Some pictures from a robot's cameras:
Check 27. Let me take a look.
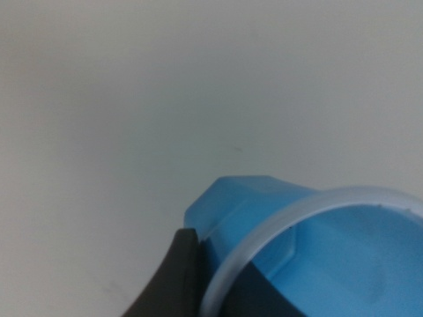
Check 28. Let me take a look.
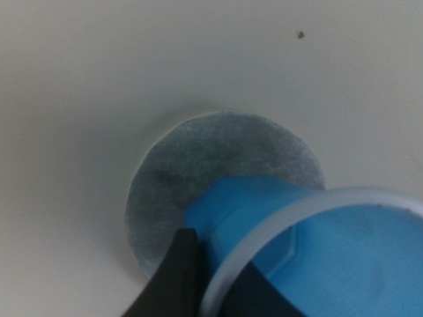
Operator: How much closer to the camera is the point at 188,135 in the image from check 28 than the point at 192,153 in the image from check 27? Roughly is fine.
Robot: 7 cm.
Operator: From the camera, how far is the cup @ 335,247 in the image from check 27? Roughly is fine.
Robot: 17 cm.
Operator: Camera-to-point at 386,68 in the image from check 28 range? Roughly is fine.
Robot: 19 cm.
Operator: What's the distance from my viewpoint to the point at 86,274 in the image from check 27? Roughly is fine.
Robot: 22 cm.
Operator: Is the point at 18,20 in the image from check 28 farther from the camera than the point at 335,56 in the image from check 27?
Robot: No.
